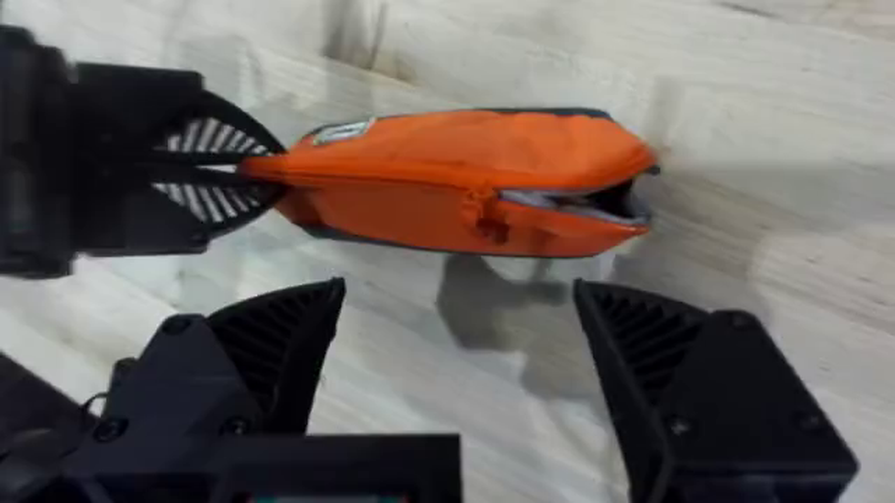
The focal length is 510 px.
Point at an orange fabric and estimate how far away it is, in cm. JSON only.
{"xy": [399, 183], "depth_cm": 25.7}
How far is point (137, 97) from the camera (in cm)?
23.9
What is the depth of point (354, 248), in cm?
36.5
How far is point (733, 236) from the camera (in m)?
0.283
